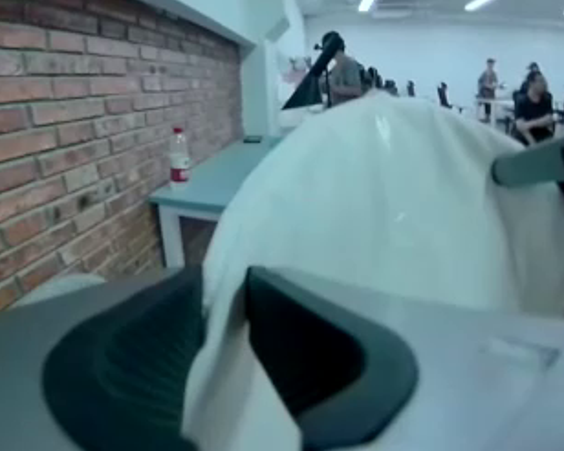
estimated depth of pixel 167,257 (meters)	1.037
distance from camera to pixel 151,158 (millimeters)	870
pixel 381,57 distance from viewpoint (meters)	4.759
